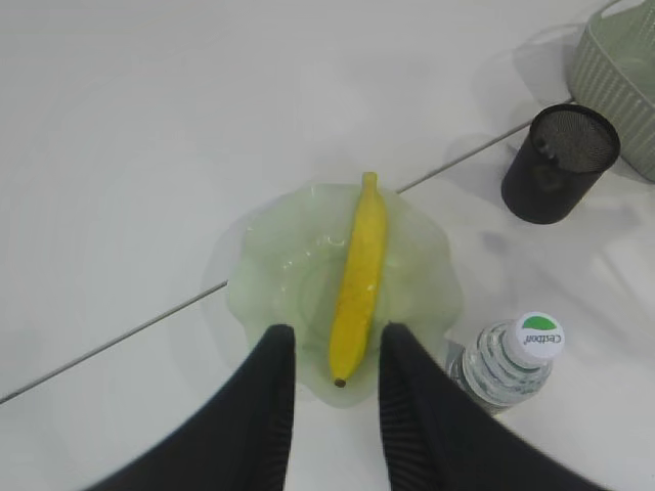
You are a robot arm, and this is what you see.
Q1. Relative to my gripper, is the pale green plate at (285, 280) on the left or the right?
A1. left

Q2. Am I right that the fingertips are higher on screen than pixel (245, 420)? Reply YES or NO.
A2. YES

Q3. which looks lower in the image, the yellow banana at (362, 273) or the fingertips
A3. the fingertips

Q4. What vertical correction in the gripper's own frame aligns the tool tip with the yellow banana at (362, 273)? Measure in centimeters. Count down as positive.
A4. 14.7

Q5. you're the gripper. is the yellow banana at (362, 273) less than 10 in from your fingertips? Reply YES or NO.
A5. NO

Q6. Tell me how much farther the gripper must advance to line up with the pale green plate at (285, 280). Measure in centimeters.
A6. 36.8

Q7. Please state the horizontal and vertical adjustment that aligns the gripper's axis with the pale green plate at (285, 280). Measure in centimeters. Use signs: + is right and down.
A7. -5.0, 16.7

